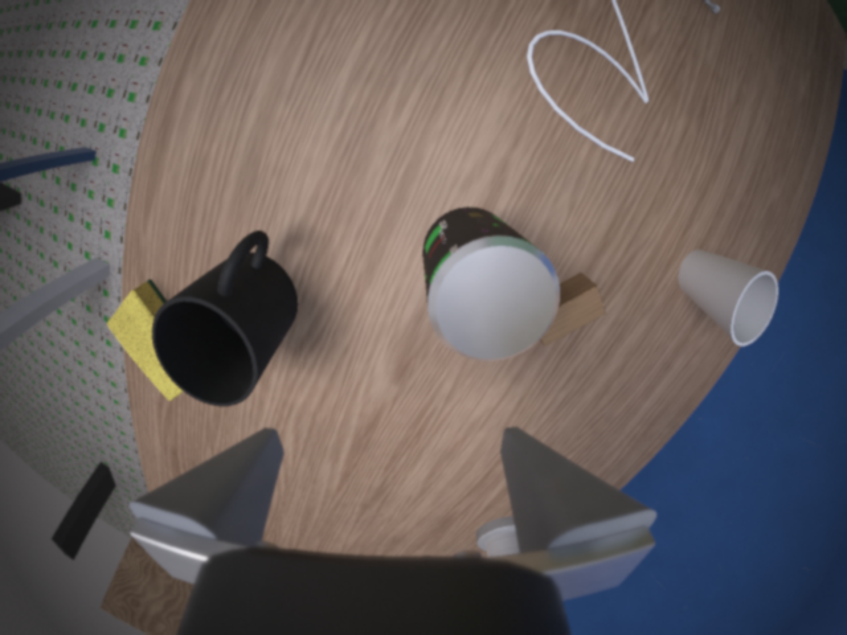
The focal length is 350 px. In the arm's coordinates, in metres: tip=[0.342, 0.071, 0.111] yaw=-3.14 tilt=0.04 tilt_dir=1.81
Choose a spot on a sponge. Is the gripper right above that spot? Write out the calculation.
Sponge: pixel (138, 334)
Going straight down, the gripper lands at: (402, 255)
Offset right in the picture ≈ -0.269 m
Offset up in the picture ≈ -0.052 m
Picture right, in the arm's axes = (cos(yaw), sin(yaw)) = (cos(-3.14), sin(-3.14)) = (-1.000, -0.002)
Picture up, in the arm's axes = (-sin(yaw), cos(yaw)) = (0.002, -1.000)
Move = offset right * picture right + offset up * picture up = -0.269 * (-1.000, -0.002) + (-0.052) * (0.002, -1.000) = (0.269, 0.053) m
New position = tip + move = (0.342, 0.071) + (0.269, 0.053) = (0.611, 0.124) m
Distance to move = sqrt(0.269^2 + 0.053^2) = 0.274 m
Lined up (within 0.02 m)? 0.274 >= 0.02, so no
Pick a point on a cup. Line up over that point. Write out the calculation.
Cup: pixel (725, 290)
Going straight down, the gripper lands at: (402, 255)
Offset right in the picture ≈ 0.272 m
Offset up in the picture ≈ 0.000 m
Picture right, in the arm's axes = (cos(yaw), sin(yaw)) = (cos(-3.14), sin(-3.14)) = (-1.000, -0.002)
Picture up, in the arm's axes = (-sin(yaw), cos(yaw)) = (0.002, -1.000)
Move = offset right * picture right + offset up * picture up = 0.272 * (-1.000, -0.002) + 0.000 * (0.002, -1.000) = (-0.272, -0.001) m
New position = tip + move = (0.342, 0.071) + (-0.272, -0.001) = (0.070, 0.070) m
Distance to move = sqrt((-0.272)^2 + (-0.001)^2) = 0.272 m
Lined up to begin with (within 0.02 m)? 0.272 >= 0.02, so no
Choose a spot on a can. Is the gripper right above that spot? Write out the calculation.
Can: pixel (486, 286)
Going straight down, the gripper lands at: (402, 255)
Offset right in the picture ≈ 0.045 m
Offset up in the picture ≈ 0.015 m (measured parallel to the ground, though from here the point appears below the landing spot)
Picture right, in the arm's axes = (cos(yaw), sin(yaw)) = (cos(-3.14), sin(-3.14)) = (-1.000, -0.002)
Picture up, in the arm's axes = (-sin(yaw), cos(yaw)) = (0.002, -1.000)
Move = offset right * picture right + offset up * picture up = 0.045 * (-1.000, -0.002) + 0.015 * (0.002, -1.000) = (-0.045, -0.015) m
New position = tip + move = (0.342, 0.071) + (-0.045, -0.015) = (0.297, 0.056) m
Distance to move = sqrt((-0.045)^2 + (-0.015)^2) = 0.047 m
Lined up (within 0.02 m)? 0.047 >= 0.02, so no
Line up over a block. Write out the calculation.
Block: pixel (575, 307)
Going straight down, the gripper lands at: (402, 255)
Offset right in the picture ≈ 0.139 m
Offset up in the picture ≈ -0.034 m
Picture right, in the arm's axes = (cos(yaw), sin(yaw)) = (cos(-3.14), sin(-3.14)) = (-1.000, -0.002)
Picture up, in the arm's axes = (-sin(yaw), cos(yaw)) = (0.002, -1.000)
Move = offset right * picture right + offset up * picture up = 0.139 * (-1.000, -0.002) + (-0.034) * (0.002, -1.000) = (-0.139, 0.034) m
New position = tip + move = (0.342, 0.071) + (-0.139, 0.034) = (0.203, 0.105) m
Distance to move = sqrt((-0.139)^2 + 0.034^2) = 0.143 m
Lined up to begin with (within 0.02 m)? 0.143 >= 0.02, so no
